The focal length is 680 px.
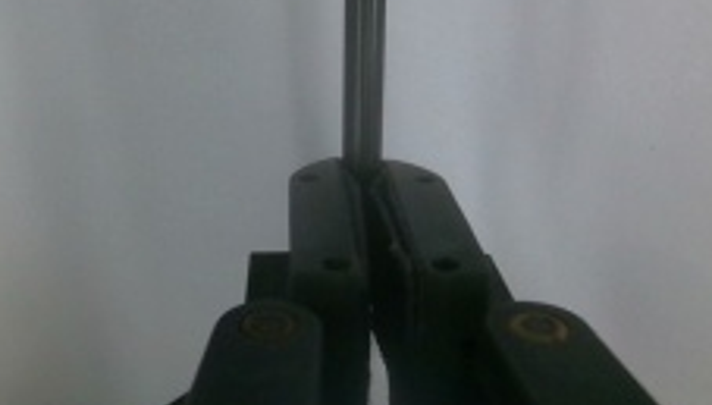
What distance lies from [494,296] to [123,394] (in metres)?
0.125

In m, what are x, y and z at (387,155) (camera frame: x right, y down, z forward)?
(0.007, -0.011, 0.163)

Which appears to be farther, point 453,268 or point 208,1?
point 208,1

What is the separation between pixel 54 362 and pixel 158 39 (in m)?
0.087

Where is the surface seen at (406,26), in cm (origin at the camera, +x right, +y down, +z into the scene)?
(1.1, -4.1, 15.9)

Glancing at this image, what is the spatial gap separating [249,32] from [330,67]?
2.1 cm

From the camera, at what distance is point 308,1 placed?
0.159m

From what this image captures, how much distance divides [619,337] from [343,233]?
107 mm

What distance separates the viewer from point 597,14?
0.158 metres

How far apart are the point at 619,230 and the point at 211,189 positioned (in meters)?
0.097

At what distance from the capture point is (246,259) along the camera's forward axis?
16.7 centimetres

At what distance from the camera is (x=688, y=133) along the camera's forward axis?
16.1 centimetres

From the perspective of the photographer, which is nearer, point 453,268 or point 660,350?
point 453,268

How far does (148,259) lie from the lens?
0.548ft

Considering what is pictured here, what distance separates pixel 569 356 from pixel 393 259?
2.4cm

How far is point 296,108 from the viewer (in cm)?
16.2

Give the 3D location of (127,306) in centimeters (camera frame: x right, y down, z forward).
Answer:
(-5.8, 2.6, 16.9)

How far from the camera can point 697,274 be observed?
16.5cm

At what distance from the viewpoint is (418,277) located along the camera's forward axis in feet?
0.255

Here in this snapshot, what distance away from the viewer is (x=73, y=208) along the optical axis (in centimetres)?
16.6

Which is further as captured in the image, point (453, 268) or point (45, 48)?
point (45, 48)
